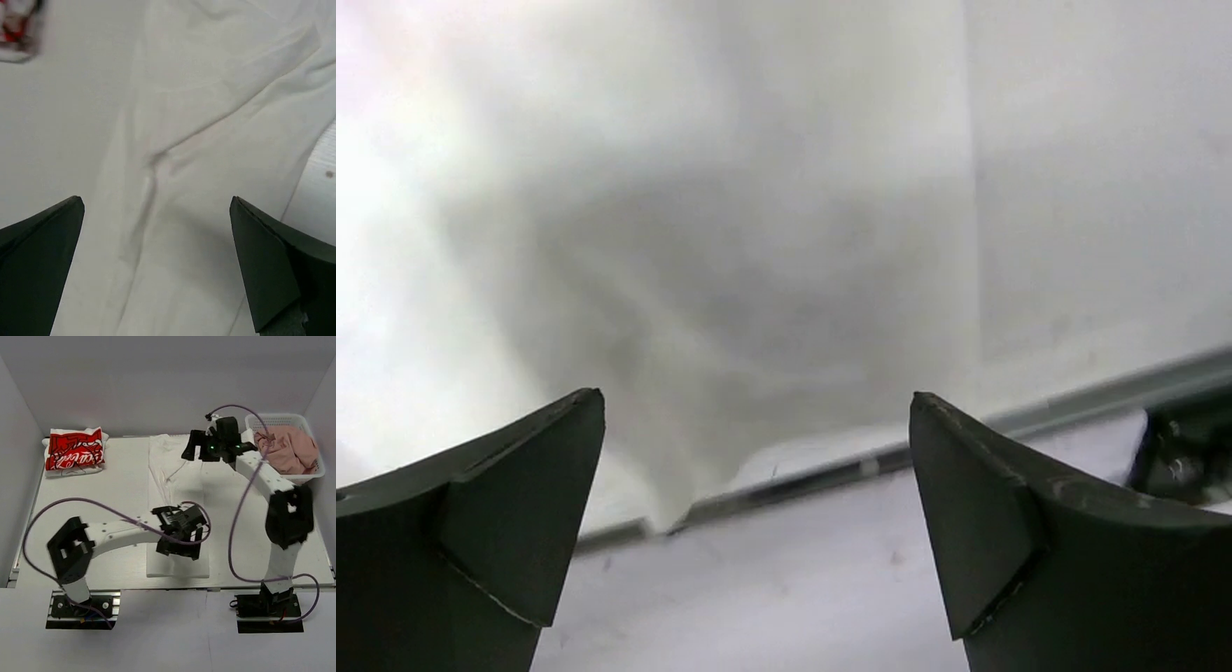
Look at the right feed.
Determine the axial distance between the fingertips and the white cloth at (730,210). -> 1.8 inches
